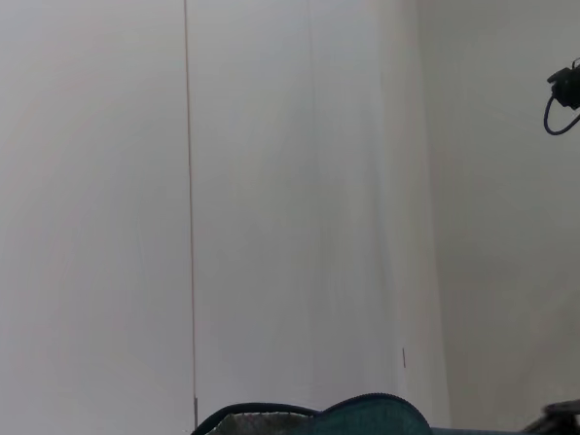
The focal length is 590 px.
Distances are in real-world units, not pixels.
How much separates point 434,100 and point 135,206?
1.24 metres

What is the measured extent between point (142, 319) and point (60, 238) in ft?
0.40

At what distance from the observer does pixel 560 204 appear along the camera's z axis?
1475mm

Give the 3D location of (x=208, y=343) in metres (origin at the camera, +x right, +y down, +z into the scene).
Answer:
(-0.091, 0.141, 0.665)

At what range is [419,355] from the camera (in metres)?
1.36

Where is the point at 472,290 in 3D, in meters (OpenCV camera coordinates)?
(0.471, 0.189, 1.545)

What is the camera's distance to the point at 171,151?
0.64m

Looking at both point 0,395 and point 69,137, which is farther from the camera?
point 69,137

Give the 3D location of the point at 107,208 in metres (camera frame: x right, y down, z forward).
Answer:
(-0.169, -0.008, 0.551)

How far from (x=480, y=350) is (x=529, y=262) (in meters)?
0.26

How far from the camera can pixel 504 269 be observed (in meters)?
1.51

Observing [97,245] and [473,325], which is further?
[473,325]

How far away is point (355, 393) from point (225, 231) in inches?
17.65

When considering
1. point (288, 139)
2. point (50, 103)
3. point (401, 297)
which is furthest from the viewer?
point (401, 297)

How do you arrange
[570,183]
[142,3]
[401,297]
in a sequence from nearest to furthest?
[142,3], [401,297], [570,183]

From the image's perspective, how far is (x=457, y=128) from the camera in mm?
1613

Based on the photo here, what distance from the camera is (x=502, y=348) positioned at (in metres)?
1.50

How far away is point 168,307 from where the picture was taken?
24.11 inches

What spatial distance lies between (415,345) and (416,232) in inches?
10.88

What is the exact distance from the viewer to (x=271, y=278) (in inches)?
31.40

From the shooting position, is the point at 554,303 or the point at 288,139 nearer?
the point at 288,139

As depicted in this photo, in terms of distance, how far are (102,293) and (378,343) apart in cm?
70.4

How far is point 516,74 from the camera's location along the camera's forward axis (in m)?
1.56
